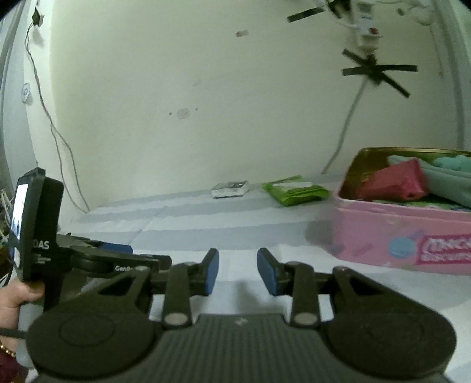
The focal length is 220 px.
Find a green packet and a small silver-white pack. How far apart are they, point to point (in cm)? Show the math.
Green packet: at (295, 191), depth ≈ 36.4 cm
Small silver-white pack: at (231, 189), depth ≈ 47.4 cm
Offset across the image ≈ 11.3 cm
Depth offset = 47.4 − 36.4 = 11.0 cm
Straight-line distance = √(offset across the image² + depth offset²) = √(11.3² + 11.0²) = 15.8 cm
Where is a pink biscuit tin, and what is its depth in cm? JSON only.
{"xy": [403, 232], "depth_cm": 15.5}
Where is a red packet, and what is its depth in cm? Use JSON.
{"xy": [393, 181], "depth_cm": 22.7}
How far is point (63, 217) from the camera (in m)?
0.628
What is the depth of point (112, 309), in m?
0.054
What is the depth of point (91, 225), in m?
0.483
